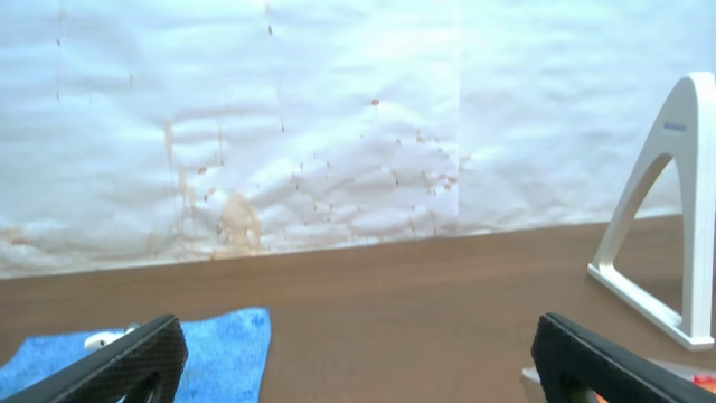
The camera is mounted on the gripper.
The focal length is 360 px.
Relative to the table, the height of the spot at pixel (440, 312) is 0.0cm.
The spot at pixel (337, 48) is 33.4cm above the table.
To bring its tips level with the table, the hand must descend 22.9cm.
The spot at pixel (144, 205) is 10.6cm above the table.
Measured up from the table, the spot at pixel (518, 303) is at 0.0cm.
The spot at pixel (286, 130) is 21.3cm above the table.
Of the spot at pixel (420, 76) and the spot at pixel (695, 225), the spot at pixel (420, 76) is higher.
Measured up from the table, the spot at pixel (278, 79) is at 29.3cm.
